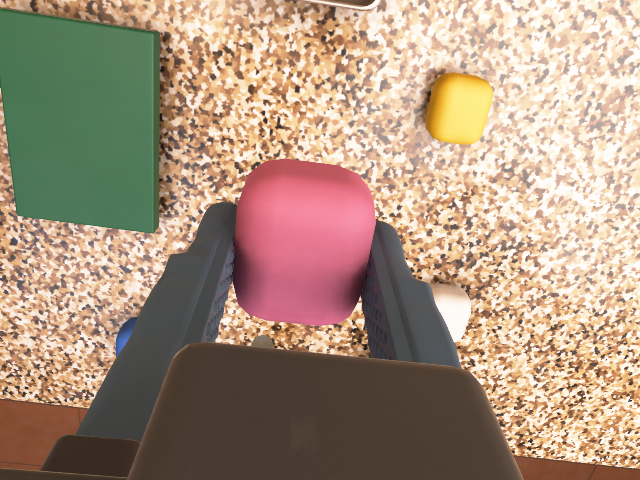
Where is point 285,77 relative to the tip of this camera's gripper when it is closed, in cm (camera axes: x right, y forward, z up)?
(-1.7, 17.7, 11.0)

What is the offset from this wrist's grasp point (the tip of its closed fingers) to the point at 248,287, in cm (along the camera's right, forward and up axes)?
(-1.3, -2.9, -1.5)

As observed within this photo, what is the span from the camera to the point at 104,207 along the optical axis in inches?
14.29

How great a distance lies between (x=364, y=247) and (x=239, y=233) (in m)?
0.034

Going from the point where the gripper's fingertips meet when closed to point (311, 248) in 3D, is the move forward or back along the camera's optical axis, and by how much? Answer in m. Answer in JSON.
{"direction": "back", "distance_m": 0.036}

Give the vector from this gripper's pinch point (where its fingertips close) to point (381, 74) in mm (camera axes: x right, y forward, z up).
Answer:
(48, 176, 111)

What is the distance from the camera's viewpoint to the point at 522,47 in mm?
336

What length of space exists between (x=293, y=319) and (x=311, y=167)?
0.044m

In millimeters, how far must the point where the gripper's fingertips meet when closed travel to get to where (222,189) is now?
226

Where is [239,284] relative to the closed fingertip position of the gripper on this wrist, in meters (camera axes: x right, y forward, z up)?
(-0.016, -0.027, -0.014)

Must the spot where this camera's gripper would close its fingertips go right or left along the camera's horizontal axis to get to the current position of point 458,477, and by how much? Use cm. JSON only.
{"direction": "right", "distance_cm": 1.7}

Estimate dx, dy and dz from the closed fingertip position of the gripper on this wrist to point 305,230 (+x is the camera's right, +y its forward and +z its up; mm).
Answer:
(3, -38, 1)

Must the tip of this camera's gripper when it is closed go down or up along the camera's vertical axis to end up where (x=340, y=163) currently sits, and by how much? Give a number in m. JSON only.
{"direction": "up", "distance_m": 0.055}

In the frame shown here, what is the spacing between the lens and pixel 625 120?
1.169 ft

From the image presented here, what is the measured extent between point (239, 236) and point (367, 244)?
0.035m

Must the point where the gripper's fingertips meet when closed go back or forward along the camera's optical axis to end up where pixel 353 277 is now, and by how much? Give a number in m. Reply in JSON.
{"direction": "back", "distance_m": 0.029}

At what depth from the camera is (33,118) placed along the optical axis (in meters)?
0.336

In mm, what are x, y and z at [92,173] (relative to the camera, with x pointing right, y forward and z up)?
(-159, 352, 46)

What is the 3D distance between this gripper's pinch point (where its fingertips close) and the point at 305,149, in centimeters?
20.9

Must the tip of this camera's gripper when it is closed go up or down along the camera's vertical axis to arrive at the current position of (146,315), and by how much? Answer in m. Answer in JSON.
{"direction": "down", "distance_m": 0.017}
